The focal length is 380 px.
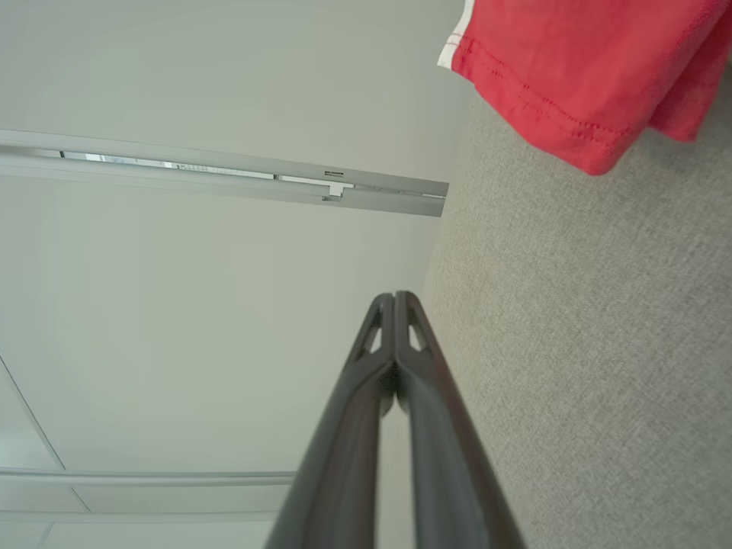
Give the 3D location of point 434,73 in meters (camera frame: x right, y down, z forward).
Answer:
(0.106, -0.315, 0.579)

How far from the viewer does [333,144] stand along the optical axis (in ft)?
2.03

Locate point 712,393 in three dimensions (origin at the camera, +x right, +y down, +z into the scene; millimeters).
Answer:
(118, 41, 120)

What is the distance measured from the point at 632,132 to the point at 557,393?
0.13 m

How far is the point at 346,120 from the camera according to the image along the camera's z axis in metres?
0.60

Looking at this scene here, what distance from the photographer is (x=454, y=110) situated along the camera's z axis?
2.009 ft

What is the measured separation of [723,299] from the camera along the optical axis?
0.12 metres

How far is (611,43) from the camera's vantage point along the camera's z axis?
121mm

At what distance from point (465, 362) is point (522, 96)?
0.22m

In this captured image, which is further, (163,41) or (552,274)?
(163,41)

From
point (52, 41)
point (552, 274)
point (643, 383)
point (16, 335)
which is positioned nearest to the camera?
point (643, 383)

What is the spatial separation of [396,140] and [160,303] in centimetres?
53.9

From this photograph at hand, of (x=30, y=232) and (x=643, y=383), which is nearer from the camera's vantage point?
(x=643, y=383)

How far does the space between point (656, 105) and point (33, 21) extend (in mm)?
720

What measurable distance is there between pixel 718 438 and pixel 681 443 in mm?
14

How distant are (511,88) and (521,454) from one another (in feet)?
0.66

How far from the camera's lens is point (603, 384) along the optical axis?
0.17 meters

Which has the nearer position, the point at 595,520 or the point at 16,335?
the point at 595,520

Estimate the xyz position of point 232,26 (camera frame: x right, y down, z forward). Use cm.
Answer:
(-18.7, -34.7, 52.1)

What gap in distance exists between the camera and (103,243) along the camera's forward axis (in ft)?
2.17

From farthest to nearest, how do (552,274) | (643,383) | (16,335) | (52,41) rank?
1. (16,335)
2. (52,41)
3. (552,274)
4. (643,383)

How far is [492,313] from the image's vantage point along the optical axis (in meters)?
0.27

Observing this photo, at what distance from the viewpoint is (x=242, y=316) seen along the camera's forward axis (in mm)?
776
